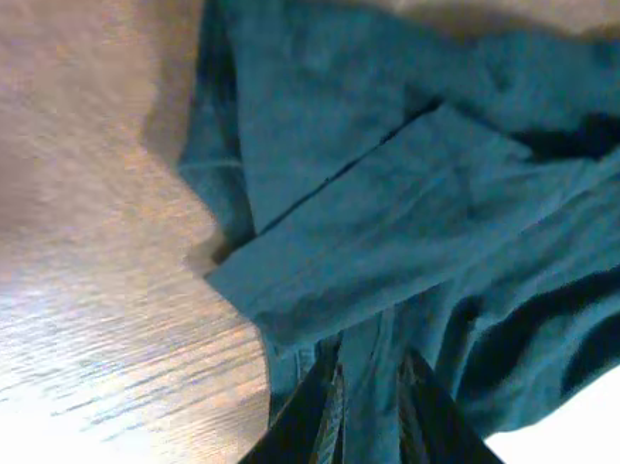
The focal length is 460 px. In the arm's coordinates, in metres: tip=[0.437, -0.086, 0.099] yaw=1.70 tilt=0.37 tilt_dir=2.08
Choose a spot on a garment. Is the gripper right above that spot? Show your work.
Garment: at (523, 203)
Where the gripper would land: (286, 214)
Offset right in the picture ≈ 0.117 m
Offset up in the picture ≈ -0.006 m (measured in the arm's xy plane; from this camera angle, the point appears above the landing spot)
Picture right, in the arm's axes = (cos(yaw), sin(yaw)) = (cos(1.70), sin(1.70)) = (-0.129, 0.992)
Picture up, in the arm's axes = (-sin(yaw), cos(yaw)) = (-0.992, -0.129)
Move = offset right × picture right + offset up × picture up = 0.117 × (-0.129, 0.992) + (-0.006) × (-0.992, -0.129) = (-0.009, 0.117) m
Goal = tip + move = (0.437, -0.086) + (-0.009, 0.117) = (0.428, 0.031) m
Distance to move = √((-0.009)² + 0.117²) = 0.117 m
Lined up (within 0.02 m)? 0.117 ≥ 0.02, so no
